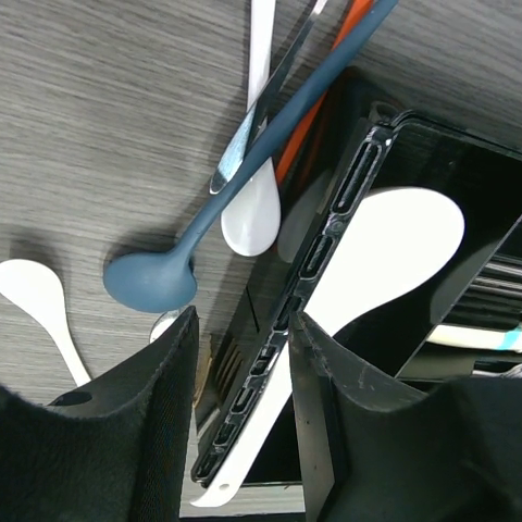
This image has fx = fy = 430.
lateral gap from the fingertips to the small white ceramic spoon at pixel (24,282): 9.4 cm to the left
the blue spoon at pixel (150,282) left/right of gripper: Left
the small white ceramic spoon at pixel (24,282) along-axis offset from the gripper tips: 2.7 cm
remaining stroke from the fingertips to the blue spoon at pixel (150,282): 3.2 cm
